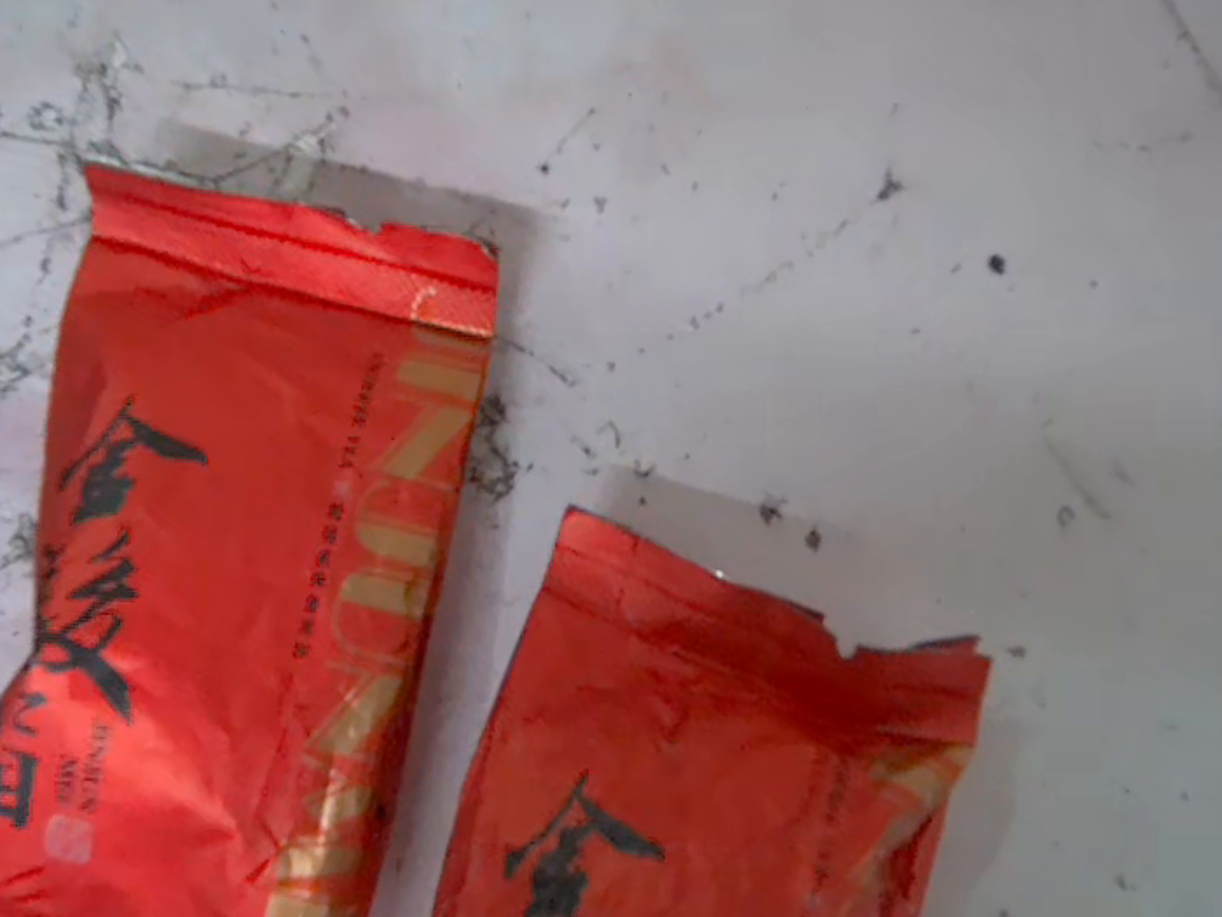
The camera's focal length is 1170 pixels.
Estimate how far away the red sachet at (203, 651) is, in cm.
13.3
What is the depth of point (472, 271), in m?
0.150
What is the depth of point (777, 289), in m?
0.156
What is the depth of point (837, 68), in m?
0.158
